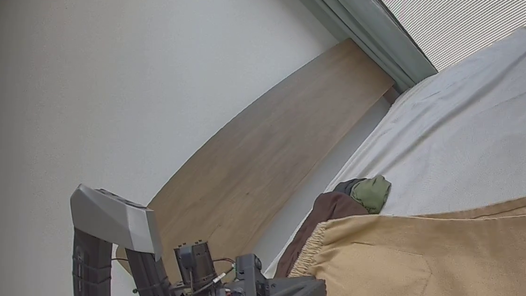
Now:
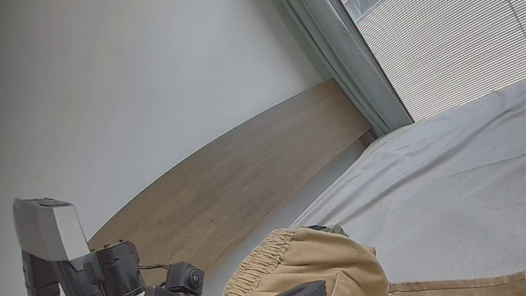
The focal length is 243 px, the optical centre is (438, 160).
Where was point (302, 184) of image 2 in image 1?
[333, 146]
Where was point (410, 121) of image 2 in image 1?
[435, 71]
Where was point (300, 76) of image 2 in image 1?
[314, 41]
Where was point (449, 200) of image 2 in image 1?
[500, 128]
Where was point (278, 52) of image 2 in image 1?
[289, 20]
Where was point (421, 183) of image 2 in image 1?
[462, 119]
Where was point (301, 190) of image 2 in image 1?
[332, 152]
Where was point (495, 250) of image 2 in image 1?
out of view
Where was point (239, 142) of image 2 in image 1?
[263, 113]
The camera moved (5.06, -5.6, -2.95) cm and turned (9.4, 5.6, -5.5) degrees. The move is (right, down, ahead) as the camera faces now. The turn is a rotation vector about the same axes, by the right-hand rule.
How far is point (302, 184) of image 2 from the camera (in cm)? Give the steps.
Match in image 1: (333, 146)
Lens distortion: too large to triangulate
Depth by eye ≈ 104.5 cm
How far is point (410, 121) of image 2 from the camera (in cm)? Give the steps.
Match in image 1: (435, 71)
Lens distortion: small
Corrected for the turn = (435, 71) rotated by (-9.4, -5.6, 5.5) degrees = (418, 113)
Parallax in x = 418 - 410 = 8 px, too small to triangulate
Depth by eye ≈ 140.7 cm
